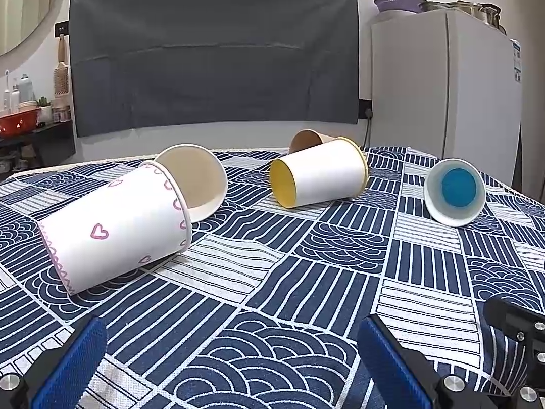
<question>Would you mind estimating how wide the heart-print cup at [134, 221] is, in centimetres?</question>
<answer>About 5.7 centimetres</answer>
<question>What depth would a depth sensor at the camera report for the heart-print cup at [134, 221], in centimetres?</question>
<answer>About 18.6 centimetres</answer>
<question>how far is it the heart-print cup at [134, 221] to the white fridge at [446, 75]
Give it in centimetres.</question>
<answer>About 105.2 centimetres</answer>
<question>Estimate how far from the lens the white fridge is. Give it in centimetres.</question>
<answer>About 72.8 centimetres</answer>
